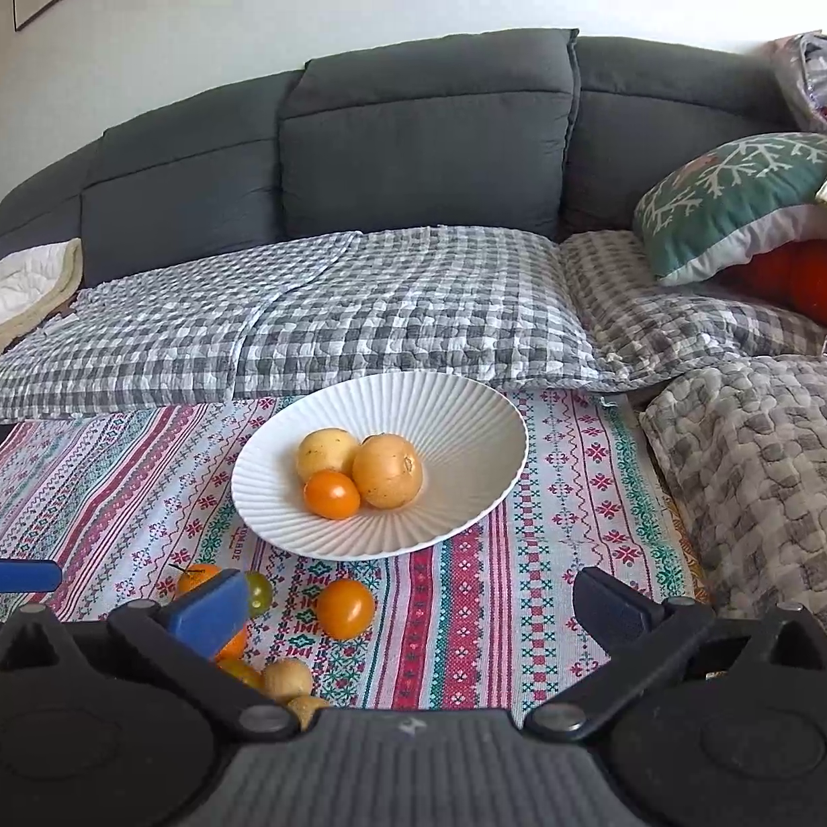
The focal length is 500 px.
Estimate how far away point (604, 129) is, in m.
0.71
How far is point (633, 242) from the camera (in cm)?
68.9
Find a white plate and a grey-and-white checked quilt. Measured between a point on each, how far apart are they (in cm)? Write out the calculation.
White plate: pixel (469, 434), depth ≈ 37.6 cm
Grey-and-white checked quilt: pixel (801, 498), depth ≈ 22.4 cm
Difference in the image plane ≈ 18.7 cm
Depth difference = 37.6 - 22.4 = 15.2 cm
Total distance = sqrt(difference in the image plane^2 + depth difference^2) = sqrt(18.7^2 + 15.2^2) = 24.1 cm
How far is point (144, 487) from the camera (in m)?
0.41
